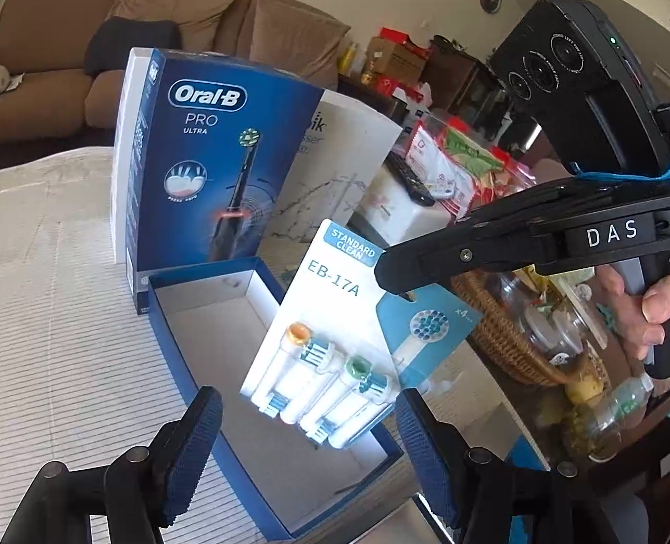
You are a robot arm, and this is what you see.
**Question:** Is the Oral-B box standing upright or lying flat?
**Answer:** The Oral-B box is standing upright.

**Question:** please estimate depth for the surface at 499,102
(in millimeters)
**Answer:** 2529 mm, roughly.

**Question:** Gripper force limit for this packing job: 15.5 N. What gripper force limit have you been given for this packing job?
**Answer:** The gripper force limit is 15.5 N.

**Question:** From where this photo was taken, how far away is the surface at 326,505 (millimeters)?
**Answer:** About 197 mm from the camera.

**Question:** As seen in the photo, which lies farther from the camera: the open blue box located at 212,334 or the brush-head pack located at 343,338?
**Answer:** The open blue box is the farther one.

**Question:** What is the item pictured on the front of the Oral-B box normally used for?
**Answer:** Brushing teeth

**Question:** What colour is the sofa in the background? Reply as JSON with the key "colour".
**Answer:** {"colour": "brown"}

